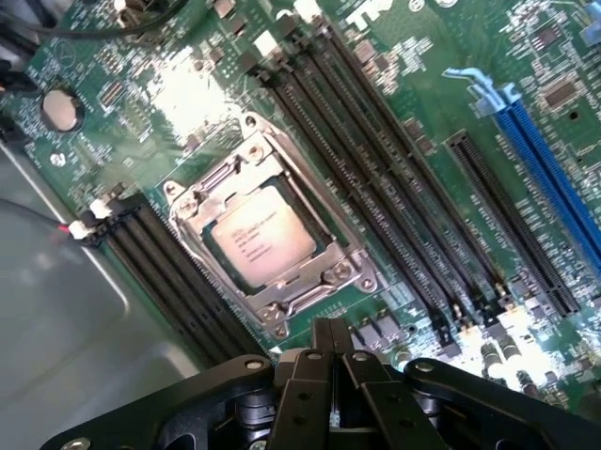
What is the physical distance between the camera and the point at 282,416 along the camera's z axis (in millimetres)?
77

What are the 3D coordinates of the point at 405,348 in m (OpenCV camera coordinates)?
(0.054, 0.063, 0.187)

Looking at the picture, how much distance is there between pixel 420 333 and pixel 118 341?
0.518 ft

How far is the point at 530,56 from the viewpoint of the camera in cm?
14.1

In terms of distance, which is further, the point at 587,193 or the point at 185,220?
the point at 185,220

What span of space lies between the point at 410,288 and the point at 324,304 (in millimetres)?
44

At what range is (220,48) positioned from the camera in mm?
167

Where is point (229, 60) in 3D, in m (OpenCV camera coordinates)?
(-0.032, -0.074, 0.168)

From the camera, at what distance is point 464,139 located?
146 mm

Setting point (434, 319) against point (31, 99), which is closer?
point (434, 319)

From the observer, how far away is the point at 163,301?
212 mm

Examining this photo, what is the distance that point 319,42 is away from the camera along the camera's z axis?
151 mm

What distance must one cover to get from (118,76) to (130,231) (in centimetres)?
8.0

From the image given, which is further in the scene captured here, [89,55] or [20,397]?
[89,55]

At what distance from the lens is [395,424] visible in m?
0.074

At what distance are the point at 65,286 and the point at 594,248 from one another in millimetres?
242

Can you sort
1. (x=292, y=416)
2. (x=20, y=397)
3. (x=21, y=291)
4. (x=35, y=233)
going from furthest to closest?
(x=35, y=233) > (x=21, y=291) > (x=20, y=397) > (x=292, y=416)

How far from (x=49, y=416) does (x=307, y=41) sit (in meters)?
0.186

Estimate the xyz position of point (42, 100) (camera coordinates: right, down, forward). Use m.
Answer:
(-0.135, -0.065, 0.192)

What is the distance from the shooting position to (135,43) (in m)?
0.176

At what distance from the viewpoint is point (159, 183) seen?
194 mm

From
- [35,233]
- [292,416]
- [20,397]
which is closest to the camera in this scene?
[292,416]

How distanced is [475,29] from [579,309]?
12.2cm
